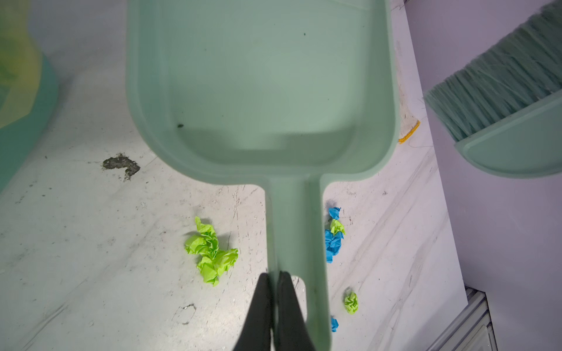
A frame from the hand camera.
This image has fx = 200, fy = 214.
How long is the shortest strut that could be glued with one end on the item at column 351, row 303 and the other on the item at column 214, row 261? 8 inches.
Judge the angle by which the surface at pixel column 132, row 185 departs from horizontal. 0 deg.
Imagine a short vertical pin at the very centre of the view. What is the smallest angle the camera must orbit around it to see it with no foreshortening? 64 deg.
